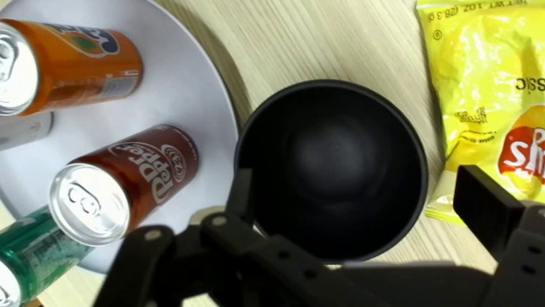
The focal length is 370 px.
the yellow bag at (522, 128) camera range: 8.7 in
the dark red can at (126, 181) camera range: 9.0 in
point (410, 24) camera range: 9.9 in
point (39, 38) camera range: 8.6 in
point (40, 109) camera range: 9.1 in
point (368, 95) camera range: 8.4 in
